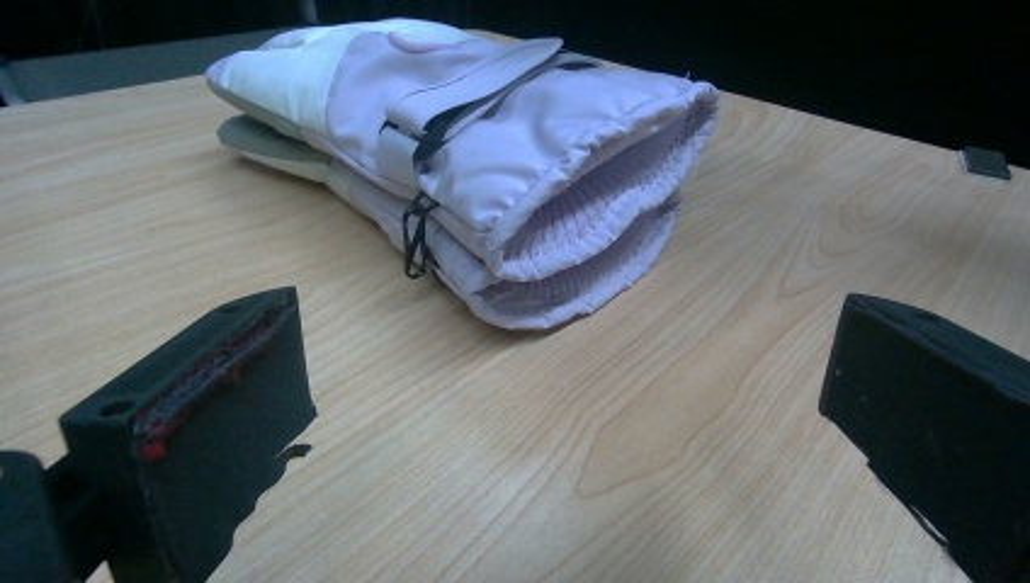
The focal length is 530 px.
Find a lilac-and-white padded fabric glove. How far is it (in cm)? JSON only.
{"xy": [508, 151], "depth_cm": 16.0}
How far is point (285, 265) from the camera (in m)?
0.224
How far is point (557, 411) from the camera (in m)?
0.166
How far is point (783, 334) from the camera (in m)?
0.198
